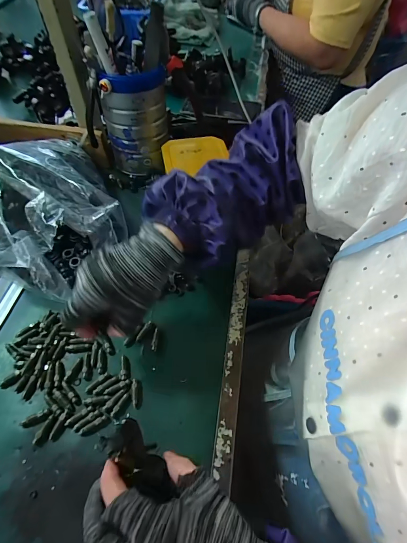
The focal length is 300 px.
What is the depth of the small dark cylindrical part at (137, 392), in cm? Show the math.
Endpoints: (137, 379), (136, 409)
Actual span ≈ 3.2 cm
Span in the image = √((137 - 136)² + (409 - 379)²) = 30 px
Distance = focal length × actual span / span in the image = 300 × 3.2 / 30 = 32.0 cm
